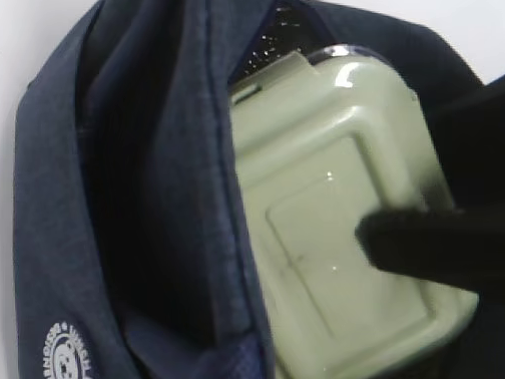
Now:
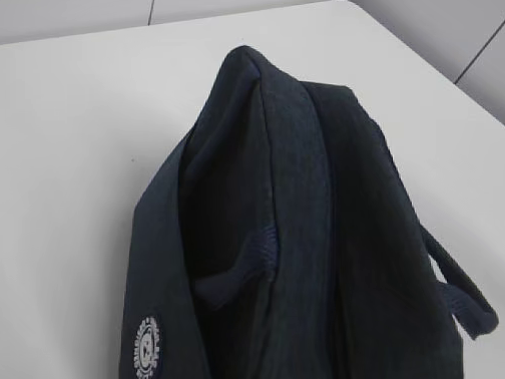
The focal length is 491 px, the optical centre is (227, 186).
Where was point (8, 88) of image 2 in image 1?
out of view
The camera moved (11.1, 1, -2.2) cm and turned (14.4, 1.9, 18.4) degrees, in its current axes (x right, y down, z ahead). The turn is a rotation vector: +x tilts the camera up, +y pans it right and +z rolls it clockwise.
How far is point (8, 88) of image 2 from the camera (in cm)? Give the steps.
Match in image 1: out of view, so can't triangulate
Estimated depth ≈ 43.1 cm
